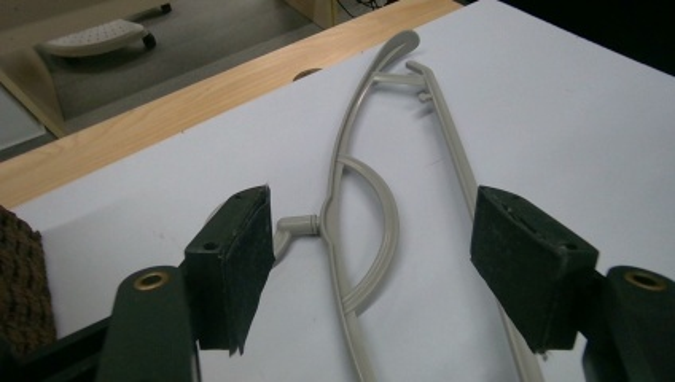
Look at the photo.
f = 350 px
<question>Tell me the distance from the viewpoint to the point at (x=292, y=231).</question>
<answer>I'd say 232 millimeters.</answer>
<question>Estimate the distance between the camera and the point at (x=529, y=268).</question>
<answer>I'd say 77 millimeters.</answer>
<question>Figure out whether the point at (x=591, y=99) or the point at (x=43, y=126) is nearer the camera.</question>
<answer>The point at (x=591, y=99) is in front.</answer>
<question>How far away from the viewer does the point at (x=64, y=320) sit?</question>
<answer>It's about 209 millimeters away.</answer>
